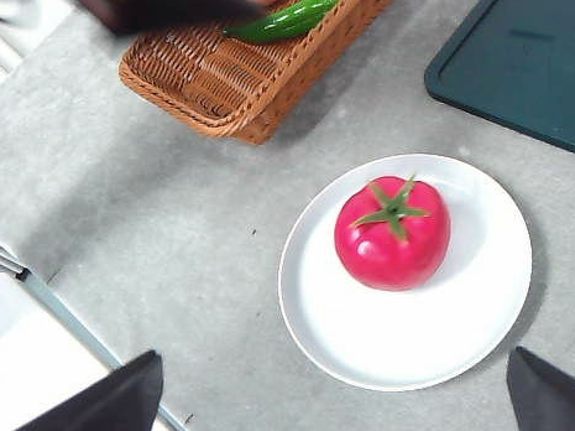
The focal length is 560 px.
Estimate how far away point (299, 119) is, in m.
0.525
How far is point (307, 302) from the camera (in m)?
0.428
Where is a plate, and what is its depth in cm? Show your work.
Position in the image: (379, 339)
Opposite edges: (314, 363), (495, 181)
Size in pixels = √((495 - 314)² + (363 - 181)²) = 257 px
True size ≈ 18.5 cm
Distance = focal length × true size / size in pixels = 560 × 18.5 / 257 = 40.3 cm
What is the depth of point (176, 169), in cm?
55.4
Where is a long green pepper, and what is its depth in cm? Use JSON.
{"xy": [291, 22], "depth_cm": 53.7}
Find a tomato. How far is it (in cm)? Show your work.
Position in the image: (392, 230)
Opposite edges: (337, 219), (447, 246)
Size in pixels = √((447 - 337)² + (246 - 219)²) = 113 px
True size ≈ 7.7 cm
Distance = focal length × true size / size in pixels = 560 × 7.7 / 113 = 38.2 cm
